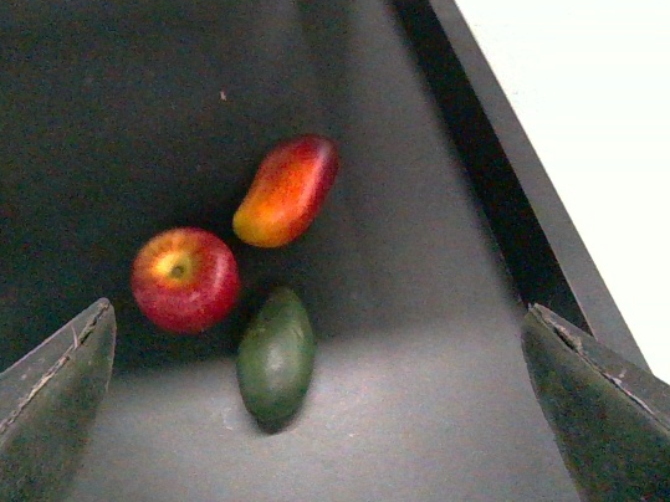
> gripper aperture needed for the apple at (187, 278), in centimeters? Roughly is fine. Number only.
8
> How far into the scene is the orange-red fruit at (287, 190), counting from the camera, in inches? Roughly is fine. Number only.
16
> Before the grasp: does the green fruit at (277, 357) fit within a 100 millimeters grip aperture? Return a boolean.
True
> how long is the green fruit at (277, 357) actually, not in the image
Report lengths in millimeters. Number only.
105
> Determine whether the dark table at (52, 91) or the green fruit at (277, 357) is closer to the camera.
green fruit
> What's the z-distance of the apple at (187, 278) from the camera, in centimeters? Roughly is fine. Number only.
36
